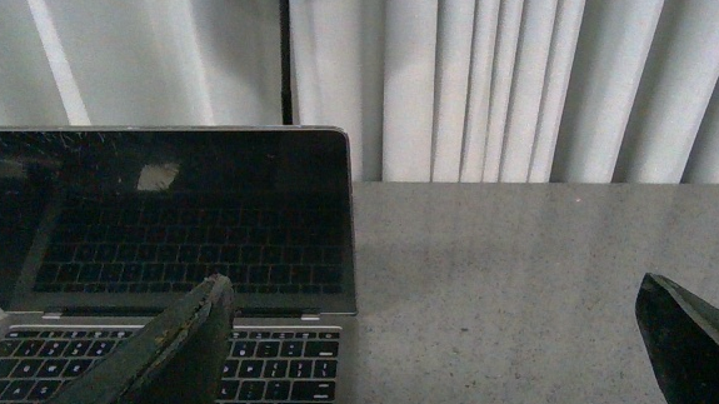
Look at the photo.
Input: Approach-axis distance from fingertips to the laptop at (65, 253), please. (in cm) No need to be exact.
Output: ~23 centimeters
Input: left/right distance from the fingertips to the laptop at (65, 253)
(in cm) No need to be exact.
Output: 26 centimeters to the left
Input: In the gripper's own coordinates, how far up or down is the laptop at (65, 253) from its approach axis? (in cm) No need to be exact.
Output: 17 centimeters down
